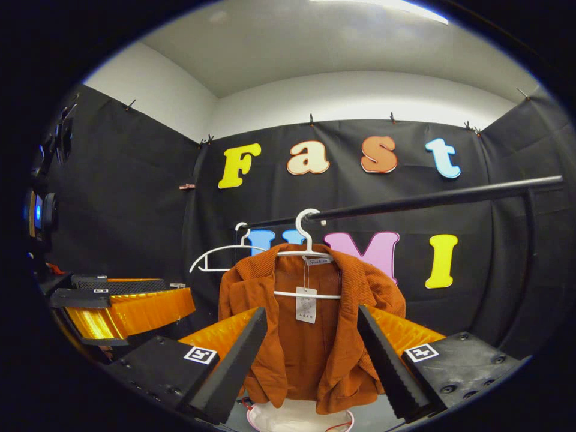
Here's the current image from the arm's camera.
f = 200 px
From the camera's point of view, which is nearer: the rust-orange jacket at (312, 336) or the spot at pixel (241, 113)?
The rust-orange jacket at (312, 336).
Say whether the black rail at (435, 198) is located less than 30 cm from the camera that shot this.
Yes.
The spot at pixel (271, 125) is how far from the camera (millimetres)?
1496 mm.
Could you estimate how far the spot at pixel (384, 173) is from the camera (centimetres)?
84.9 cm.
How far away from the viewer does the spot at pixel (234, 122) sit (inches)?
65.3 in.
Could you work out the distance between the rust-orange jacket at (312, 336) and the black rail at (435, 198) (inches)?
14.8 in.
